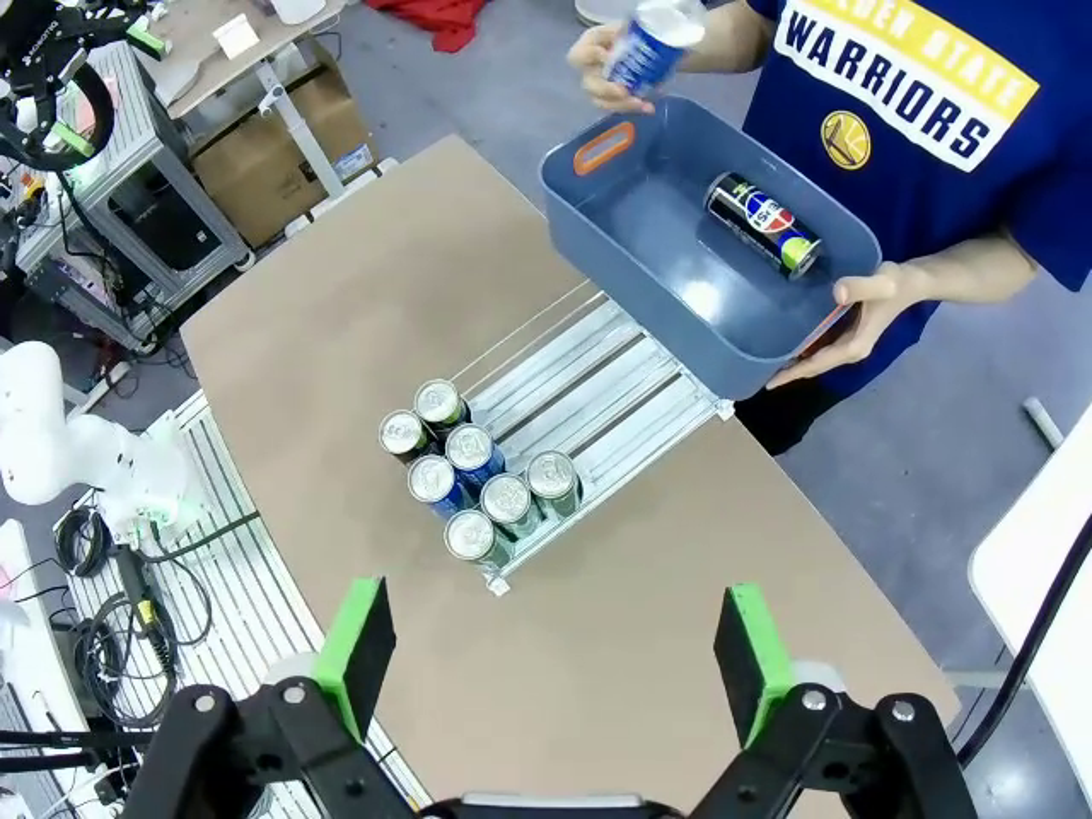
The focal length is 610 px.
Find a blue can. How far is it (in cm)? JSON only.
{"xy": [471, 451], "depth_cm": 64.6}
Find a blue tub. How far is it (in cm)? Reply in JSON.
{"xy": [627, 183], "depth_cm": 62.2}
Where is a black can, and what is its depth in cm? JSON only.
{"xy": [763, 222], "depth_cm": 52.7}
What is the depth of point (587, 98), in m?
2.106
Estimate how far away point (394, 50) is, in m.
2.350
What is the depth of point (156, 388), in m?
1.957
